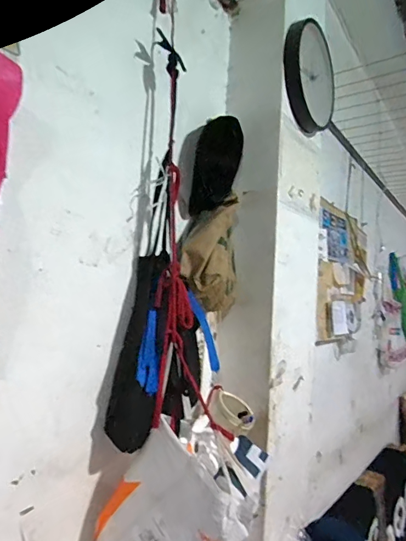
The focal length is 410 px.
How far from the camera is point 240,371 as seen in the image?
1057 millimetres

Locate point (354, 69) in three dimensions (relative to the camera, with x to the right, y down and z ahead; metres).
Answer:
(0.869, -1.153, 2.341)

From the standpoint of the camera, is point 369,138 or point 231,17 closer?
point 231,17

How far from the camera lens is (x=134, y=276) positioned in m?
0.88

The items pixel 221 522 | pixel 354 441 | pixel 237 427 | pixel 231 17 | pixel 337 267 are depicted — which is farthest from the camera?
pixel 354 441

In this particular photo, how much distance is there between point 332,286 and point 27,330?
1.45 meters

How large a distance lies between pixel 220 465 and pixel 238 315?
1.338 ft

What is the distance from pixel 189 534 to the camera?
0.68 metres

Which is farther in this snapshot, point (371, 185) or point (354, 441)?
point (371, 185)

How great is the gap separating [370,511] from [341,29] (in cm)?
251.1

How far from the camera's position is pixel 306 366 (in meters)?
1.24

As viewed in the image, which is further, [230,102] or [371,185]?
[371,185]

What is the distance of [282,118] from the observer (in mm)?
1080

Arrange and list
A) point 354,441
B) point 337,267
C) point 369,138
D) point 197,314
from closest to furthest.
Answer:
point 197,314, point 337,267, point 354,441, point 369,138

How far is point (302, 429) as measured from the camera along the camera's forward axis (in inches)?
48.40

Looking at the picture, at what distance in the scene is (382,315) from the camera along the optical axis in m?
2.67

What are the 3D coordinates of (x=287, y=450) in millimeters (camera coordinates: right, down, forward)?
(230, 490, 1111)

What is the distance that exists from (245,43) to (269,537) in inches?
52.05

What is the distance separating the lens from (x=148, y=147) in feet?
3.01

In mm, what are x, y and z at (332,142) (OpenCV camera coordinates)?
(597, -592, 1881)

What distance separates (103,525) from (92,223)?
0.58 meters

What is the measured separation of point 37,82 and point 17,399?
530 millimetres

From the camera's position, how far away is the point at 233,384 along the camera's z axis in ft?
3.48
